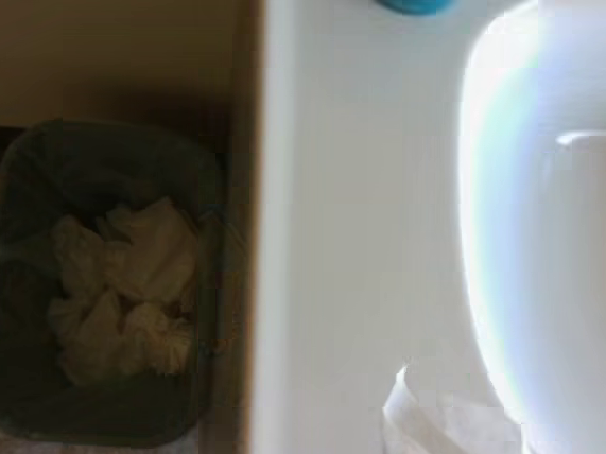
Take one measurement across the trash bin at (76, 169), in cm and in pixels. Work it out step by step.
Physical span ~ 35.9 cm
Opposite edges: (88, 442), (112, 124)
Span in the image = sqrt((112 - 88)**2 + (442 - 124)**2) = 319 px
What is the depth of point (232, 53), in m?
0.69
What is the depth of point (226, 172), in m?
0.78
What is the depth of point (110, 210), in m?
0.96
